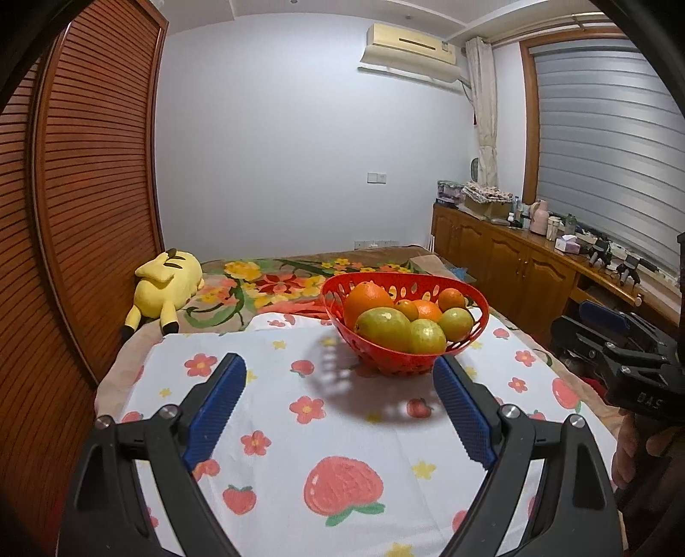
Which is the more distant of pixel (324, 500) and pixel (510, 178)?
pixel (510, 178)
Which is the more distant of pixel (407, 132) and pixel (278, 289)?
pixel (407, 132)
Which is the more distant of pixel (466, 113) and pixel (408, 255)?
pixel (466, 113)
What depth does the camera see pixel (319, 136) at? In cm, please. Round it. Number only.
184
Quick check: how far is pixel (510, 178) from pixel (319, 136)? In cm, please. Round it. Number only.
160
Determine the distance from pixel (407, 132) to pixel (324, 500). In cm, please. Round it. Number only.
239
